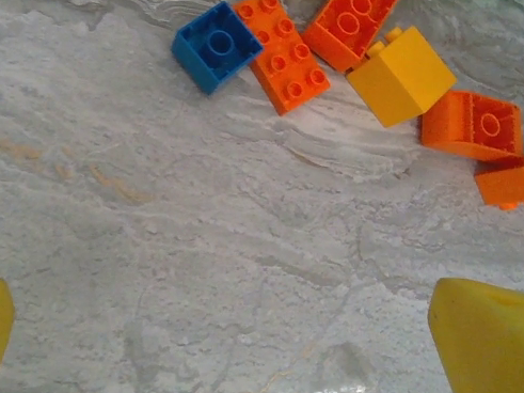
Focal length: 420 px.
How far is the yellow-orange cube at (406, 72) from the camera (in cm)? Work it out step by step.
Physical size ≈ 4.3 cm
Endpoints: (367, 104), (433, 51)
Size in pixels = sqrt((433 - 367)^2 + (104 - 51)^2) = 85 px
Depth = focal length * physical size / size in pixels = 420 * 4.3 / 85 = 21.2 cm
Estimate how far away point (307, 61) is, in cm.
22.6
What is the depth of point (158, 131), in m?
0.205
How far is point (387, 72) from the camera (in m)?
0.214
